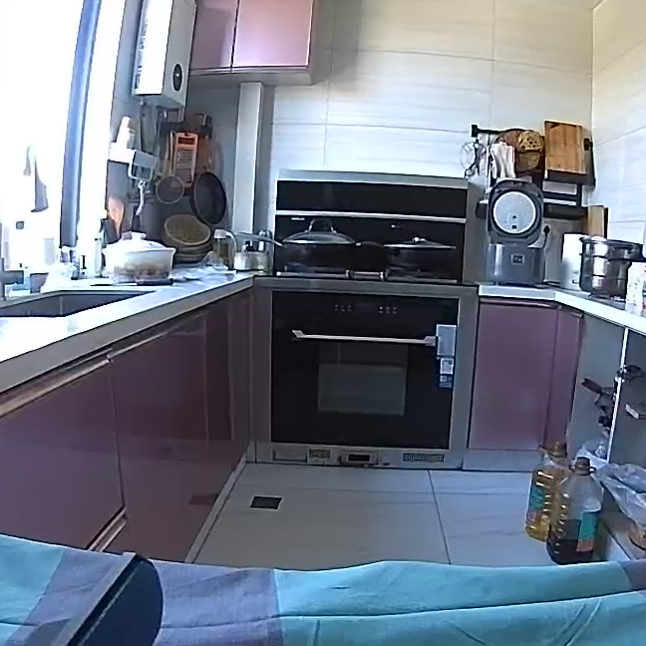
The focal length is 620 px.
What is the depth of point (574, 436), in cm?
221.9
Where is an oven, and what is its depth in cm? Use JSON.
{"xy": [371, 364], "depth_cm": 244.9}
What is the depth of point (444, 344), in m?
2.430
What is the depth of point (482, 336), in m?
2.431
